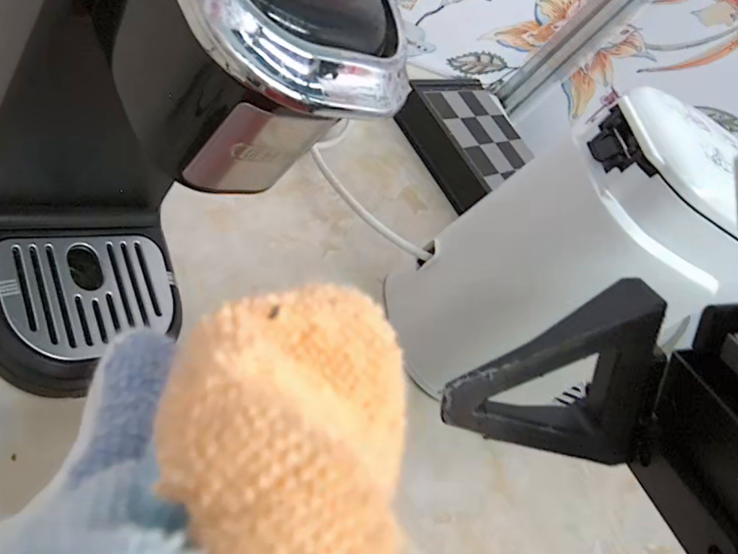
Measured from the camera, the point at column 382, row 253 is 58.8 cm away.
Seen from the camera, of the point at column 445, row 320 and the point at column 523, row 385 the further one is the point at column 445, row 320.
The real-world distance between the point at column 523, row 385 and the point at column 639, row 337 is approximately 4.2 cm.
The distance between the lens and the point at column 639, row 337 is 24.1 cm.
